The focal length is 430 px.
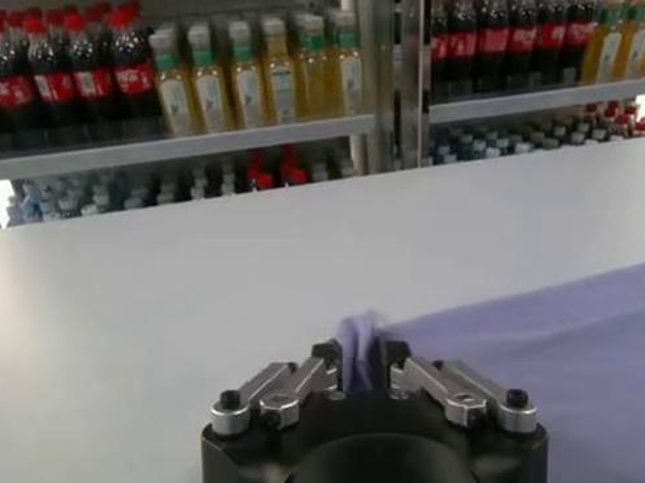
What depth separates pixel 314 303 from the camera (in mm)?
268

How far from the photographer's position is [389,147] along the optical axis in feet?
2.93

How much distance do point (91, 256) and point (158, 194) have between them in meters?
0.74

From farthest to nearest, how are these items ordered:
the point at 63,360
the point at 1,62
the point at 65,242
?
the point at 1,62, the point at 65,242, the point at 63,360

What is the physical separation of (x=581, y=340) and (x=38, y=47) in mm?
933

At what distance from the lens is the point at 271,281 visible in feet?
0.96

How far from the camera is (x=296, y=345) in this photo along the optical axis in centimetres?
23.8

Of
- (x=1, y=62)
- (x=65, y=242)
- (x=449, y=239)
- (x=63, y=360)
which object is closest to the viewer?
(x=63, y=360)

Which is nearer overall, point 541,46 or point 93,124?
point 93,124

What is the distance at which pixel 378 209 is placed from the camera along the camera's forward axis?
370mm

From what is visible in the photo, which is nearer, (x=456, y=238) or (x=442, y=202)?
(x=456, y=238)

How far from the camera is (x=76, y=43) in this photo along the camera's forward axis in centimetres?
78.3

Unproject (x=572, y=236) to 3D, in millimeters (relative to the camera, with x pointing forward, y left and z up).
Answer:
(310, -182, 3)

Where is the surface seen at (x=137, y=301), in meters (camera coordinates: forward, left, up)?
(0.283, 0.120, -0.039)

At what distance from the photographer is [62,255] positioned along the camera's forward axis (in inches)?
13.48

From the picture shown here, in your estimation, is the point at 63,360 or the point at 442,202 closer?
the point at 63,360

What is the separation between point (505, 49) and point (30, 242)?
0.97m

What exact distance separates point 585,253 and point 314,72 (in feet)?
2.36

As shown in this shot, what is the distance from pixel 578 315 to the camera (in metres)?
0.24

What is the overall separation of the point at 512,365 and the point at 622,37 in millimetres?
1083

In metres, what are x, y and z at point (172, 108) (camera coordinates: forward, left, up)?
(0.860, 0.294, 0.261)

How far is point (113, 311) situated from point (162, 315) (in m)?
0.03

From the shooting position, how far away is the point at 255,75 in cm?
86.2
